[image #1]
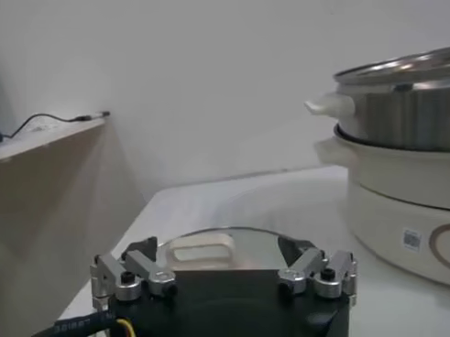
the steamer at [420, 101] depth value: 10.7 inches.
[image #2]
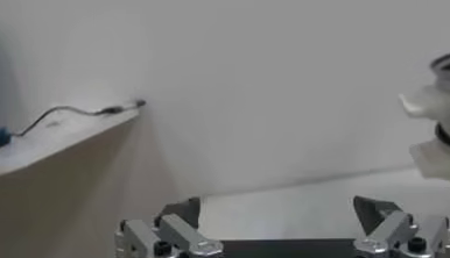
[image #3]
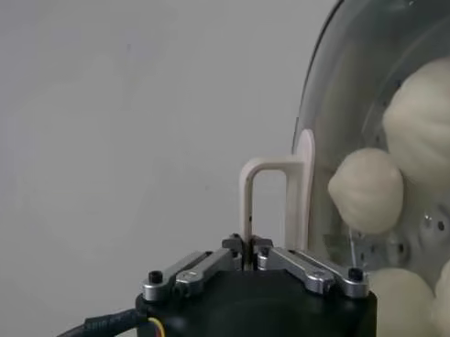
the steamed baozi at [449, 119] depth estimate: 6.4 inches.
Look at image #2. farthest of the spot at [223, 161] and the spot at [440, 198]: The spot at [223, 161].
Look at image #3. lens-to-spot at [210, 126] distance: 20.0 inches.
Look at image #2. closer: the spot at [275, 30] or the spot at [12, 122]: The spot at [275, 30].
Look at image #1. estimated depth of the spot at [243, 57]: 26.3 inches.
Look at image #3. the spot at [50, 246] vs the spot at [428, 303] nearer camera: The spot at [428, 303].
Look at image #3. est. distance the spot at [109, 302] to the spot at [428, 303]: 21.6 inches.
